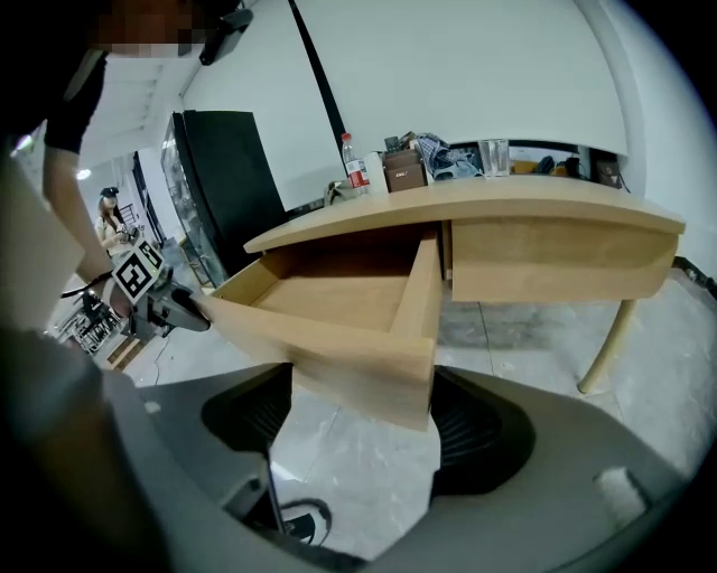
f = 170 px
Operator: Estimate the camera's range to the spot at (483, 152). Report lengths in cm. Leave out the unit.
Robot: 30.7
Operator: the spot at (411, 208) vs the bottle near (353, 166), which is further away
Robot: bottle near (353, 166)
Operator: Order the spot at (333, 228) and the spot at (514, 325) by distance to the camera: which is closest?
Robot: spot at (333, 228)
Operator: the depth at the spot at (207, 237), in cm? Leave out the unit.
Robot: 48.2
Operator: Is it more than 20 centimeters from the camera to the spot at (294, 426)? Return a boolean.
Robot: true
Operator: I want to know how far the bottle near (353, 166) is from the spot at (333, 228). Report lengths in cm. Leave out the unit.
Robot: 43.2
